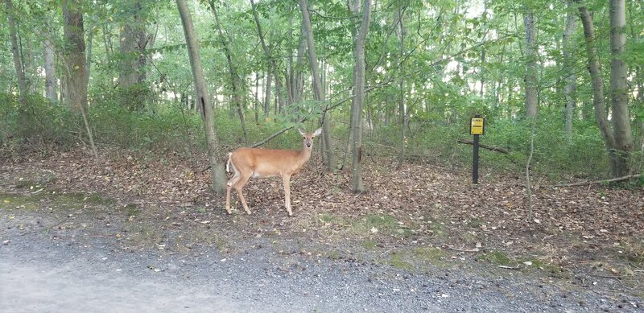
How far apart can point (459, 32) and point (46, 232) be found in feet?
25.5

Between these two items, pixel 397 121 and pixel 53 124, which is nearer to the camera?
pixel 53 124

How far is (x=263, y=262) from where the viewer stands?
15.4ft

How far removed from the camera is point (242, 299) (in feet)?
12.3

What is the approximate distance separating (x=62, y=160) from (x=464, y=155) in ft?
32.8

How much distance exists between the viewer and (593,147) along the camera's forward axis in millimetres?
9594

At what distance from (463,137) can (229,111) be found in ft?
31.8

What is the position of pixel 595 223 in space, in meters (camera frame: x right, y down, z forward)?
(3.99, 0.98, 6.12)

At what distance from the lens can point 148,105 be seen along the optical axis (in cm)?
1098

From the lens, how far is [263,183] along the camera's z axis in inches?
339

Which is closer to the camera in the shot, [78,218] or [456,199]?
[78,218]

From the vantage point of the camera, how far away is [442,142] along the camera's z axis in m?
11.3

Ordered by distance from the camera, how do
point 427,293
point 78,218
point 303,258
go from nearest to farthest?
point 427,293, point 303,258, point 78,218

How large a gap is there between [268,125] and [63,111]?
5.33m

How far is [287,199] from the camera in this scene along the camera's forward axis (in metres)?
6.61

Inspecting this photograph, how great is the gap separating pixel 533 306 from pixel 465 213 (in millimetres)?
3120

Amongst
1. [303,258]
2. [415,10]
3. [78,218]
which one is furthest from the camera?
[415,10]

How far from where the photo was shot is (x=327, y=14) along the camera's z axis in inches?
368

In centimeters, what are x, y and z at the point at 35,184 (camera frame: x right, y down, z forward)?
(-569, 56, 834)

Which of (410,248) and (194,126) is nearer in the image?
(410,248)

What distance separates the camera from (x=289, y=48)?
34.4 feet

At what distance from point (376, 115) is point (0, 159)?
392 inches

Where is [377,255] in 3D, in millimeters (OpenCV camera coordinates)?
(653, 1173, 4965)
